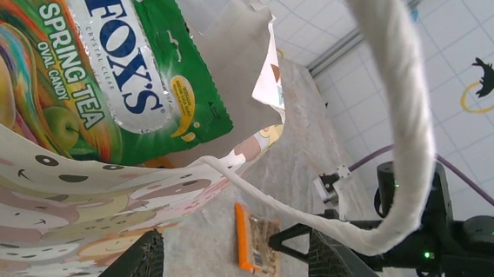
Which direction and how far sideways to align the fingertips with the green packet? Left 8.6 cm.
